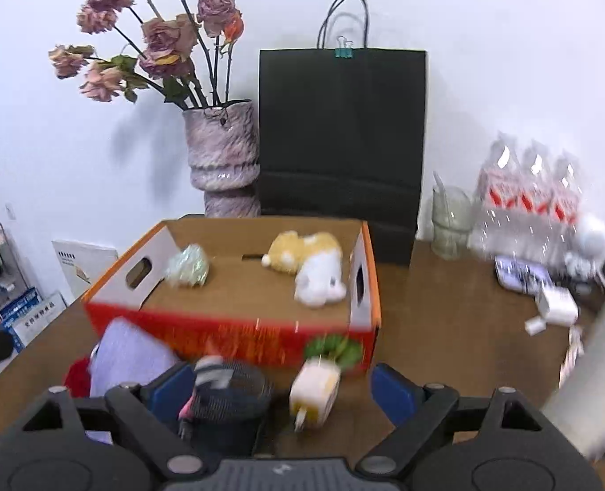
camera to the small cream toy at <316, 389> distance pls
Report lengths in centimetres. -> 24.9 centimetres
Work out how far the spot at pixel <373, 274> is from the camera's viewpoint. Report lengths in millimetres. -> 343 millimetres
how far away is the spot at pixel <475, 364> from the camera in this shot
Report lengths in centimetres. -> 30.9 centimetres
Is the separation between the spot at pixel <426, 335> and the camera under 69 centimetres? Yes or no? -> Yes
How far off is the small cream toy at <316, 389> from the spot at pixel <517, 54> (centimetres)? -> 55.4 centimetres
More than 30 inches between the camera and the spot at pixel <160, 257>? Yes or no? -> No
